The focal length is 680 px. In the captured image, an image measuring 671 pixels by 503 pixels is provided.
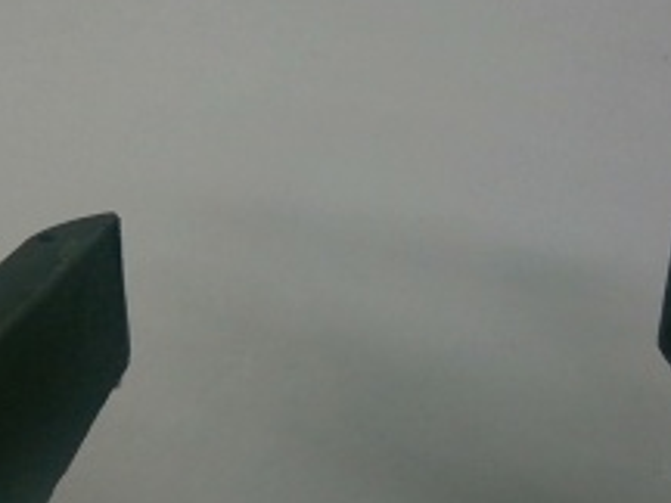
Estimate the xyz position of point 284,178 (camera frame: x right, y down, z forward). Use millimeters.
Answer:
(-13, -19, 171)

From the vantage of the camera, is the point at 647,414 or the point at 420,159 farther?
the point at 420,159

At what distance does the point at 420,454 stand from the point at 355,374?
2.1 centimetres

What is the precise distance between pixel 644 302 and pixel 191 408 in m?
0.10

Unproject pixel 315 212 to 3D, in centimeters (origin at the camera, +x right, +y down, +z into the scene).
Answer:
(-0.5, -1.0, 16.4)

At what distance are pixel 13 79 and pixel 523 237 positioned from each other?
0.16m

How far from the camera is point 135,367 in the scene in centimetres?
14.7

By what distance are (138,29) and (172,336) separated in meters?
0.11

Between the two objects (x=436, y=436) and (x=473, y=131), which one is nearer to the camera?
(x=436, y=436)

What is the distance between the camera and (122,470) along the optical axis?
136mm

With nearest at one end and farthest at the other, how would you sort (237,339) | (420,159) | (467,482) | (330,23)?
(467,482)
(237,339)
(420,159)
(330,23)

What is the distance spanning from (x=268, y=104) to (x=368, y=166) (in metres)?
0.04

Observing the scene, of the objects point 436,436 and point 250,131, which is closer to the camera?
point 436,436

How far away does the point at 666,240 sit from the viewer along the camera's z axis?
5.91 inches

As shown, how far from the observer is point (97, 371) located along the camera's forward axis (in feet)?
0.29

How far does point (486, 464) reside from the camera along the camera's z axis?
0.13 metres

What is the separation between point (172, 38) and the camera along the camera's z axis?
0.20 metres

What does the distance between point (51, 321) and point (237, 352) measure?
0.07 metres

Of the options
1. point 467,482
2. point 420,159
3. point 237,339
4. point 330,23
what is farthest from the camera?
point 330,23

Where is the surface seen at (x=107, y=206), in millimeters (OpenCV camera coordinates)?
(-58, -12, 172)

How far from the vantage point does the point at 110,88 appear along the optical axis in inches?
7.71

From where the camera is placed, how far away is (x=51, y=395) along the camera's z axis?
7.6 cm

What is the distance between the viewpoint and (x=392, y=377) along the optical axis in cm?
14.1
